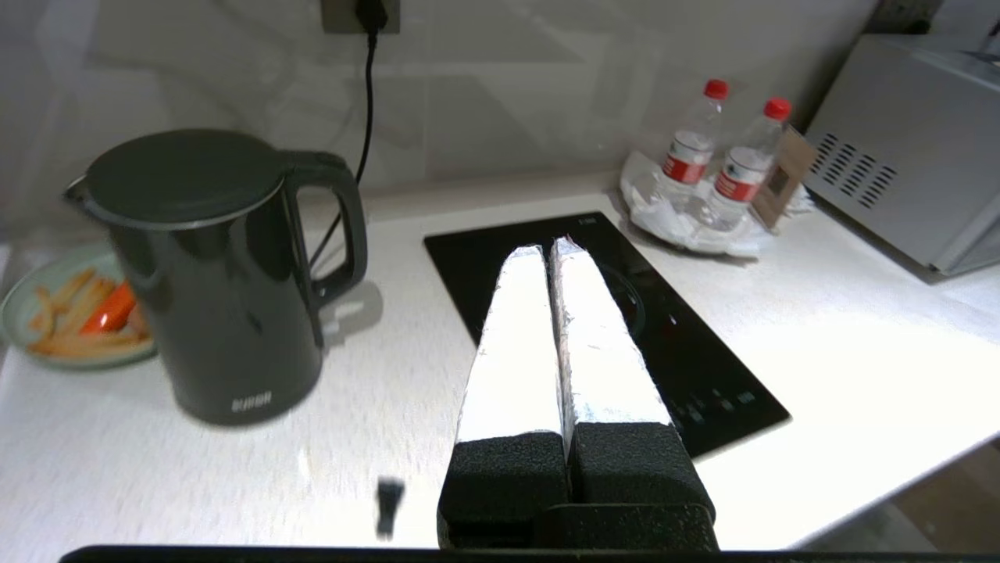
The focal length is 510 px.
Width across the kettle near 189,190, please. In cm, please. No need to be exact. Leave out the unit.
19
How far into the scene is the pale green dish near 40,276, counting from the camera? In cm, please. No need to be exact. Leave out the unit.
56
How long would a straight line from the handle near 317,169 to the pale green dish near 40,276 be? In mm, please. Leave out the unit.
396
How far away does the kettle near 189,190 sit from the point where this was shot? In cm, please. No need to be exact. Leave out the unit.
35
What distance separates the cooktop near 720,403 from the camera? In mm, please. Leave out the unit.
582
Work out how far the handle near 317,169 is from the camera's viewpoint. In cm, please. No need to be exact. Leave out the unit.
41
